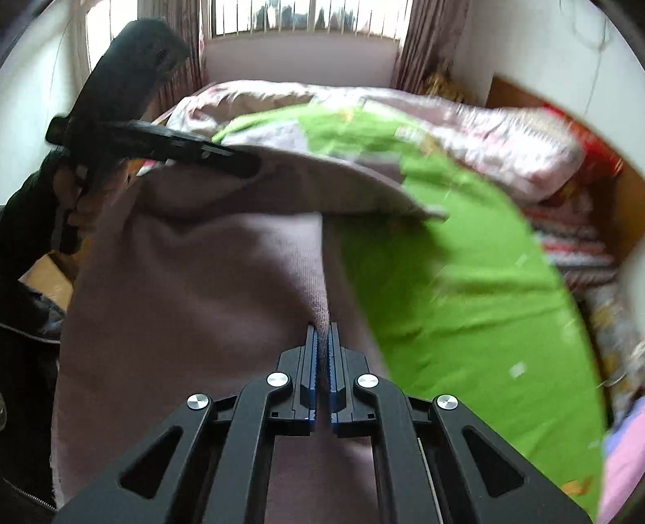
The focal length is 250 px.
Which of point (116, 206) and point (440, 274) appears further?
point (440, 274)

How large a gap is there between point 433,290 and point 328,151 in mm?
255

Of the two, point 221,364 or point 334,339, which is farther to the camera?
point 221,364

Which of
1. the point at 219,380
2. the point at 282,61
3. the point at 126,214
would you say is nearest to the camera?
the point at 219,380

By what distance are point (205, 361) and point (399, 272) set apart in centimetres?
17.5

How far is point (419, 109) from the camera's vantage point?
99.4 cm

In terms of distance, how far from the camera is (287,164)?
0.630 ft

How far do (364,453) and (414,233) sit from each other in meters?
0.216

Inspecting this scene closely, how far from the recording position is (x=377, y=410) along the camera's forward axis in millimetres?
66

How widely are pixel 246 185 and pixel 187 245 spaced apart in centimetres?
6.8

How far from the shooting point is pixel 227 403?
72 mm

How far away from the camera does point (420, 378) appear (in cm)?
16.2

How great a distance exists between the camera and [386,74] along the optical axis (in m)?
1.623

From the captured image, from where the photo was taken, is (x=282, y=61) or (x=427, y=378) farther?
(x=282, y=61)

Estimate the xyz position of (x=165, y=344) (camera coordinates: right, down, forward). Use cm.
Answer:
(-11.1, 5.7, 14.6)

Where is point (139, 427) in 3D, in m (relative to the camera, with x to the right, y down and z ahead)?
(-0.126, 0.113, 0.112)

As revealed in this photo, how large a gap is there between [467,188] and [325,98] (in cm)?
62.1

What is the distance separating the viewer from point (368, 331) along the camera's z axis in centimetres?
18.3

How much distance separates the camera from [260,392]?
0.237 ft

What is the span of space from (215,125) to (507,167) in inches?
40.38

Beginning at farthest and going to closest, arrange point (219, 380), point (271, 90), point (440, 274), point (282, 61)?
point (282, 61), point (271, 90), point (440, 274), point (219, 380)

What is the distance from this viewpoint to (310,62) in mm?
1537

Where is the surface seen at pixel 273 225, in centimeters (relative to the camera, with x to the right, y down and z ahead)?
(-3.6, -2.7, 18.6)
